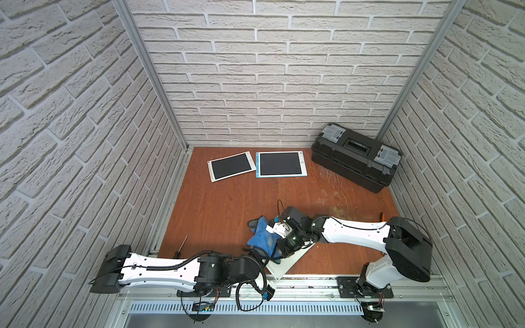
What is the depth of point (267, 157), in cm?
117.8
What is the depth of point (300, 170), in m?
1.11
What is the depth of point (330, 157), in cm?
102.3
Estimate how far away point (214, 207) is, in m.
0.97
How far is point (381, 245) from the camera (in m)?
0.46
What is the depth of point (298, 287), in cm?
76.9
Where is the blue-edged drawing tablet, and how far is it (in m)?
(268, 164), 1.138 m
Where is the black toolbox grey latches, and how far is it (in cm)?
(372, 165), 92.7 cm
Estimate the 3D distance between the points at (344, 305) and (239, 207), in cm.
57.5
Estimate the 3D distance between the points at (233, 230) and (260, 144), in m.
0.57
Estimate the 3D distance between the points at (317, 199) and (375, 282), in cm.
44.2
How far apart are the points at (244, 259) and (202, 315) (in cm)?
35.5
